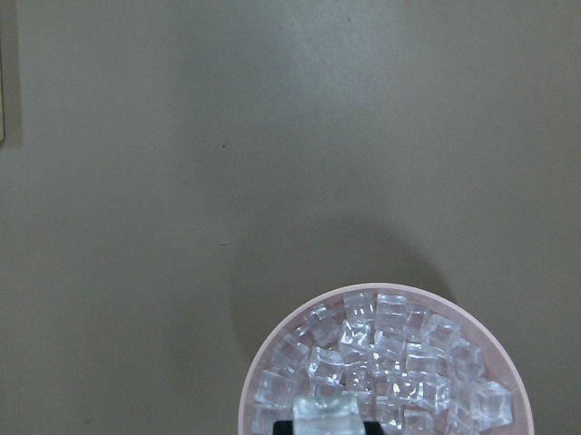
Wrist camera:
The point at x=255, y=332 lies at roughly 39.6 centimetres from the camera.
The point at x=471, y=296 and the point at x=339, y=402 are 28.1 centimetres apart.
The point at x=215, y=410 is at a depth of 39.3 centimetres.
The image puts the point at x=471, y=296 at a depth of 38.2 centimetres.
From the camera's viewpoint, the farther of the point at x=505, y=78 and the point at x=339, y=402 is the point at x=505, y=78.
